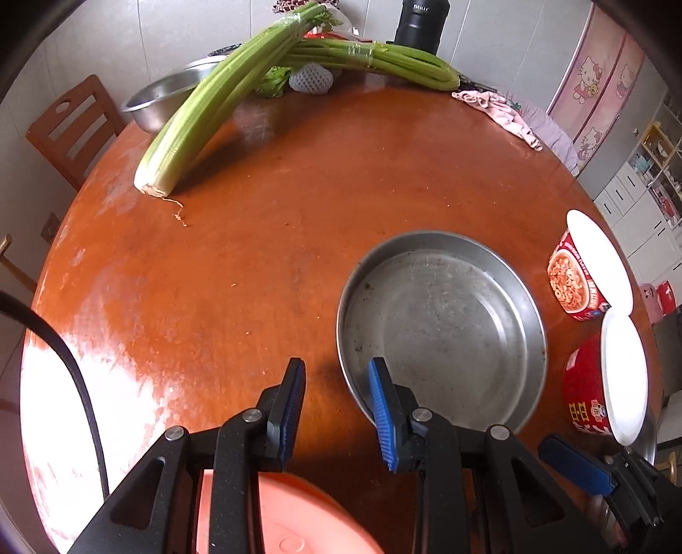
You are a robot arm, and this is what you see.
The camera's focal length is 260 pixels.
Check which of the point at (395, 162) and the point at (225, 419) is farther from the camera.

The point at (395, 162) is deeper.

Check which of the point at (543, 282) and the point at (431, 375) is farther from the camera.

The point at (543, 282) is deeper.

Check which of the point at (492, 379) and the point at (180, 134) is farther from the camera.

The point at (180, 134) is deeper.

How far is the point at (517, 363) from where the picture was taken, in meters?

Its depth is about 0.131m.

